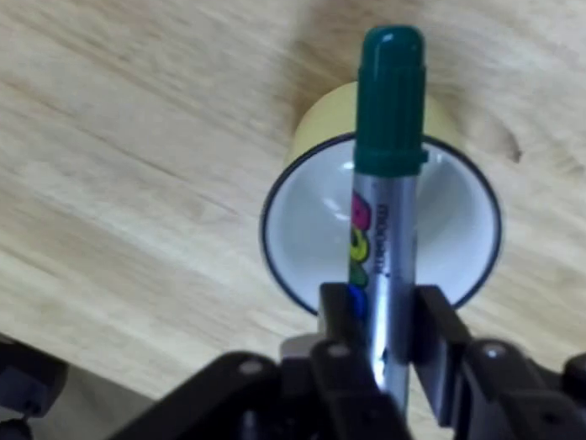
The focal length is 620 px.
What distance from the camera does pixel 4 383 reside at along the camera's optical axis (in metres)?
1.130

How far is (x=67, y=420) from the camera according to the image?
145.5 cm

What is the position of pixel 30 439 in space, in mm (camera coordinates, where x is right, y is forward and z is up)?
(-480, 1093, -401)

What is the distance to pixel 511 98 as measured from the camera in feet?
0.997

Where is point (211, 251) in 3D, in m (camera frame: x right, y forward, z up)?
(-0.049, 0.365, -0.019)

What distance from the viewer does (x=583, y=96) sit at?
0.300m

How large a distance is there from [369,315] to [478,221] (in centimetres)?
10.7

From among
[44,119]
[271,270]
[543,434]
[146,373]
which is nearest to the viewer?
[543,434]

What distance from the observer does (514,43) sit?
29.2cm

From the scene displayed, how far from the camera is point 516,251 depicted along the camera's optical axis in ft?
1.133

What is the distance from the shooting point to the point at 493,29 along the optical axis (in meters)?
0.290

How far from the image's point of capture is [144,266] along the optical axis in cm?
37.5

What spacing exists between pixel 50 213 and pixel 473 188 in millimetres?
247

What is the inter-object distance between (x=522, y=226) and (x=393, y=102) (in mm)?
211

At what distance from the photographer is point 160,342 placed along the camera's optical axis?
406 millimetres

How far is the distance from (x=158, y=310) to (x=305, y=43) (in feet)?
0.635

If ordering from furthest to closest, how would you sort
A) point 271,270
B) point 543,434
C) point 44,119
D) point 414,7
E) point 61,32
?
point 44,119
point 61,32
point 414,7
point 271,270
point 543,434

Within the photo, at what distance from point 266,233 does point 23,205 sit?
0.185m

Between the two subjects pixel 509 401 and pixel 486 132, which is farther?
pixel 486 132

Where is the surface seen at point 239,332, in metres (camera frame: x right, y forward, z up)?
(-0.035, 0.395, -0.073)

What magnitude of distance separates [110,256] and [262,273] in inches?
3.72

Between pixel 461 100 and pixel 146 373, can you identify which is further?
pixel 146 373

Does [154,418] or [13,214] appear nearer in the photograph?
[154,418]
